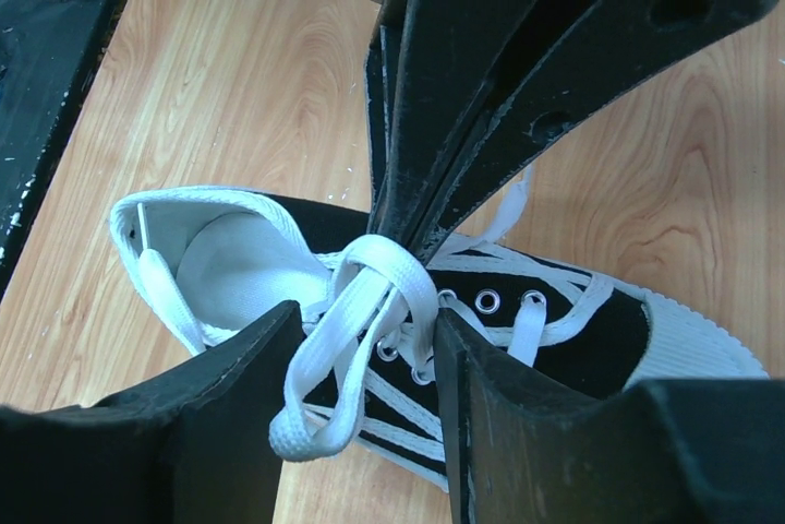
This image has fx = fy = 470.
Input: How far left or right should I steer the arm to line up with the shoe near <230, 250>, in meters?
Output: 0.062 meters to the left.
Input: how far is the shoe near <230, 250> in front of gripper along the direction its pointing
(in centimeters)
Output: 5.2 centimeters.
